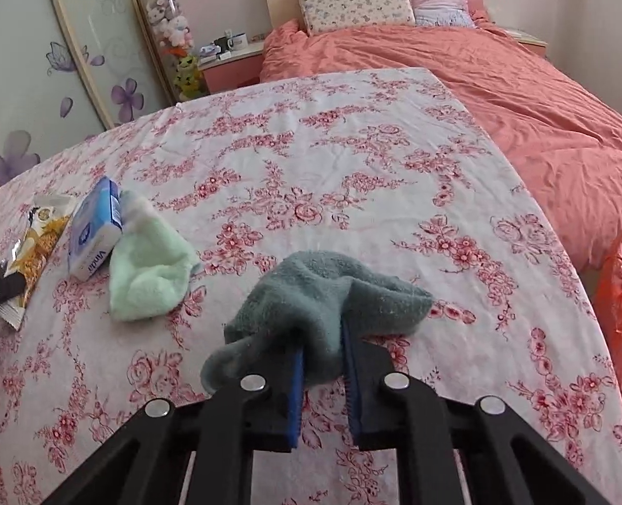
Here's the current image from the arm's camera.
The orange duvet seen at (504, 81) is farther from the camera than the grey sock seen at (326, 304) by 75.5 centimetres.
Looking at the point at (511, 128) and the point at (525, 273), what sits nearer the lens is the point at (525, 273).
The point at (157, 106) has a depth from the camera of 181.8 centimetres.
The camera sees the point at (134, 344) at a depth of 14.5 centimetres.
The point at (243, 178) is at a depth of 21.9 centimetres.
Measured from the camera, the closer of the point at (169, 56) and the point at (94, 68) is the point at (94, 68).
